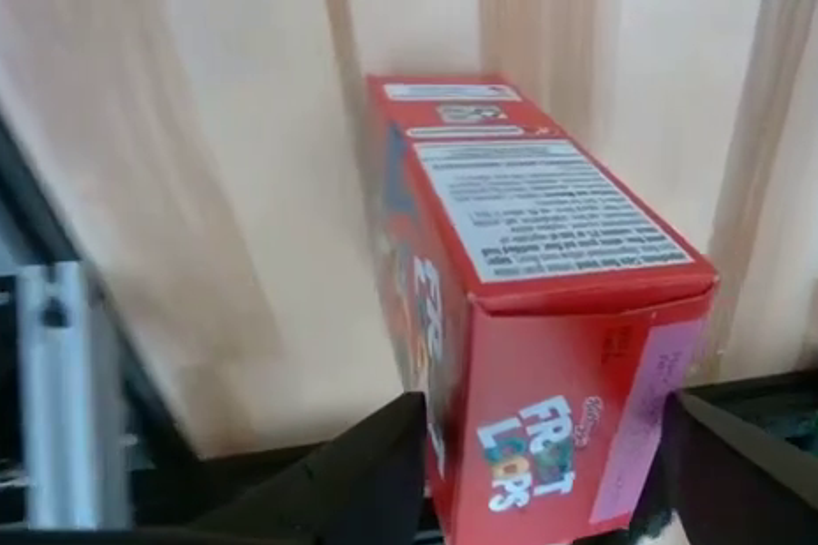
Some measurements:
How much should the claw move across and up or down to aim at the box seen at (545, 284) in centimeters? No need to be exact. Tell me briefly. You'd go 0 cm to the left and 3 cm up.
The box is how far from the camera in centimeters? No need to be exact. Tell me briefly. Maybe 8 cm.
